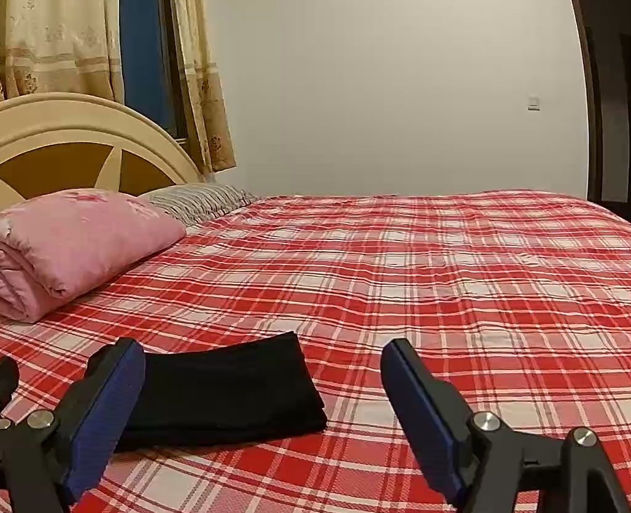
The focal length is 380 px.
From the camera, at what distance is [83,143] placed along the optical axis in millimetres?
1158

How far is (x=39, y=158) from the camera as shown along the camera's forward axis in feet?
3.195

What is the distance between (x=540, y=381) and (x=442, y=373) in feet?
0.443

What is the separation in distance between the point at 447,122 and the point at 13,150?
2.259 m

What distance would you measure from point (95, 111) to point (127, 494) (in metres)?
1.378

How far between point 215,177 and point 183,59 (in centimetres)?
70.5

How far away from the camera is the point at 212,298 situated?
2.345 ft

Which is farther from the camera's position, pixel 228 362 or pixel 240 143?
pixel 240 143

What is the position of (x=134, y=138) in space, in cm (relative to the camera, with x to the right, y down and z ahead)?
(-76.7, -51.0, 143.0)

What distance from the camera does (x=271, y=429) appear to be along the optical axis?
361mm

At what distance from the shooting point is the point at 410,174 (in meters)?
2.291

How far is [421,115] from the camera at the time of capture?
2.177 metres

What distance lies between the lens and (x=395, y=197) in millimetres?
1533

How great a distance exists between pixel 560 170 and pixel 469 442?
2.674 meters

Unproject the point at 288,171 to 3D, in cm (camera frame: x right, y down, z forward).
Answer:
(-16.7, -55.1, 240.4)

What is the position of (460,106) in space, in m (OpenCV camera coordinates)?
(0.943, -0.921, 2.124)

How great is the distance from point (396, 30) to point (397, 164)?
34.28 inches

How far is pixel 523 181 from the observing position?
85.86 inches

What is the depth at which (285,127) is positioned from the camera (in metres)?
2.329

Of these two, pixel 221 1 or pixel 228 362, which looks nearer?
pixel 228 362

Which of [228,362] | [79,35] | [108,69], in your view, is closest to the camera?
[228,362]

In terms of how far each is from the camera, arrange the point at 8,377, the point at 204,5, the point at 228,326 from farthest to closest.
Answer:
the point at 204,5
the point at 228,326
the point at 8,377
